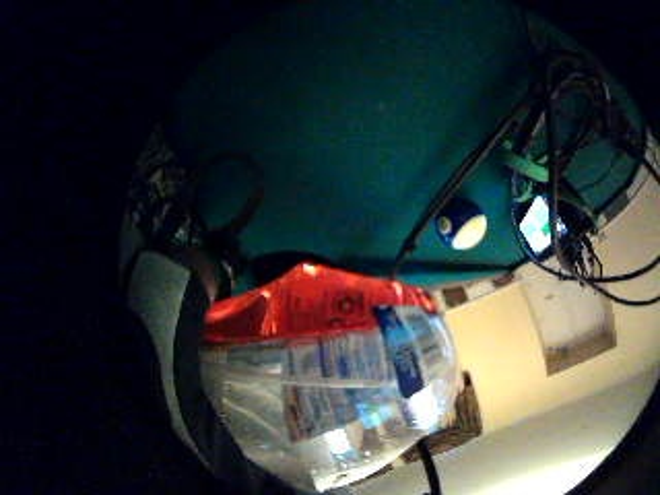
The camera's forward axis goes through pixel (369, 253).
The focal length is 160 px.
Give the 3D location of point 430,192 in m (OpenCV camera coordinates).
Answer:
(0.057, -0.057, 0.137)

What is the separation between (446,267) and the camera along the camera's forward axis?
0.316 metres

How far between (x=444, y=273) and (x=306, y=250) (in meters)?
0.263

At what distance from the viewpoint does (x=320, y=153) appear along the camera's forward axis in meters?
0.088

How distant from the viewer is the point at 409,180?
0.400 ft

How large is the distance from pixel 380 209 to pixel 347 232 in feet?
0.147

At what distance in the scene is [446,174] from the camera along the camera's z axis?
0.394 feet

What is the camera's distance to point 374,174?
111 mm

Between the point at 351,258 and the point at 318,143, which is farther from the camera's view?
the point at 351,258

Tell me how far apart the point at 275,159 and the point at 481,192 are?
0.667ft

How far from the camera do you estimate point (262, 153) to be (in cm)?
7.6

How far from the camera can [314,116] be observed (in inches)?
2.58

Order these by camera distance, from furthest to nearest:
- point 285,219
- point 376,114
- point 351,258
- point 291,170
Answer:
point 351,258, point 285,219, point 291,170, point 376,114

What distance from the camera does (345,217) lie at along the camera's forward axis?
0.148 m

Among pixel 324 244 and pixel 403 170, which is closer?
pixel 403 170

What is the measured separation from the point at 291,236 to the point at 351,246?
0.072 m

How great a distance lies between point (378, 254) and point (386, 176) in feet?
0.393

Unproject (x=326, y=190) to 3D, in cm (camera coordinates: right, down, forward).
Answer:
(-3.4, -4.9, 11.6)

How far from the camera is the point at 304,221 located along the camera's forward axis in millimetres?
141

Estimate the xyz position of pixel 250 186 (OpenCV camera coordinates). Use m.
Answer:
(-0.090, -0.050, 0.093)

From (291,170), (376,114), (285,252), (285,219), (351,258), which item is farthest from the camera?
(351,258)

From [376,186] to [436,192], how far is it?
6.1 cm

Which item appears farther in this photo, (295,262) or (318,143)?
(295,262)
